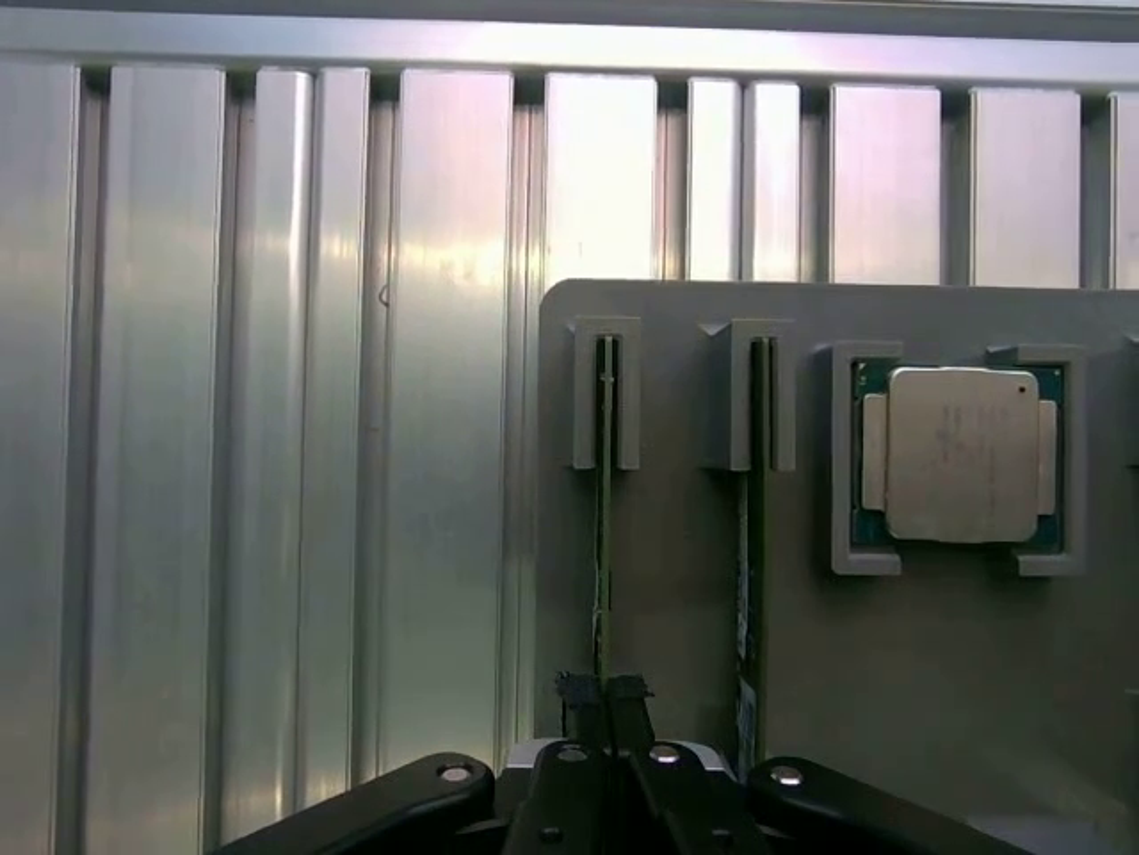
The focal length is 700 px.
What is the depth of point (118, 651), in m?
0.19
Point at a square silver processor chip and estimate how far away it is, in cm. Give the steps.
Pixel: (963, 426)
Opposite edges: (961, 369), (961, 542)
Size in pixels = 542 - 369 = 173 px
Actual size ≈ 4.3 cm
Distance = focal length × actual size / size in pixels = 700 × 4.3 / 173 = 17.4 cm
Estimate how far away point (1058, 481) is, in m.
0.17
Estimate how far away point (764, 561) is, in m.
0.17
